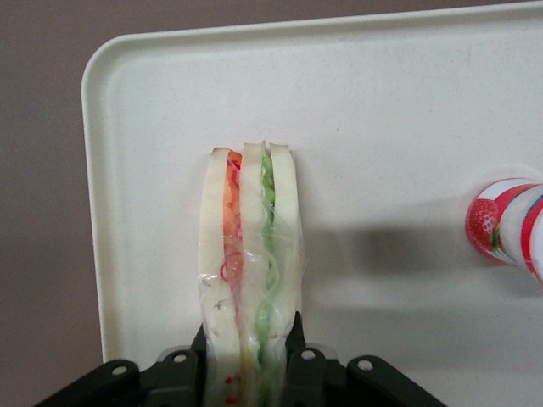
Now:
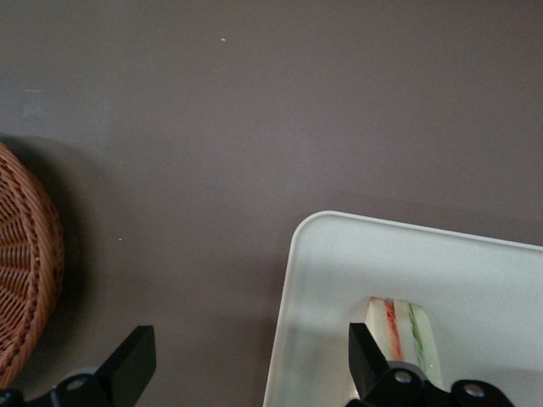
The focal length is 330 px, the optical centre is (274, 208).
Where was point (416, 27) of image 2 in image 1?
out of view
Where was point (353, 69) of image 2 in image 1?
out of view
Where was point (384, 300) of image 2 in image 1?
[231, 148]
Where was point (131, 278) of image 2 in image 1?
out of view
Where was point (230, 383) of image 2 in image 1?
[66, 313]
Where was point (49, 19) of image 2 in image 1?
out of view
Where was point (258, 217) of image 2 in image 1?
[43, 78]
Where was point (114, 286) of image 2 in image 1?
out of view
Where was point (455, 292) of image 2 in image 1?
[322, 116]
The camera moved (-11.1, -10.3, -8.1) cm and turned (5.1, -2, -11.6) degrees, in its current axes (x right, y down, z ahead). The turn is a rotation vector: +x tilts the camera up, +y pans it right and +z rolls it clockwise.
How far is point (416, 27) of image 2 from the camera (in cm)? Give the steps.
In image 1: out of view, so can't triangulate
Depth ≈ 29.3 cm
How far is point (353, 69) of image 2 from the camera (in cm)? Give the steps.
In image 1: out of view, so can't triangulate
Depth ≈ 30.0 cm
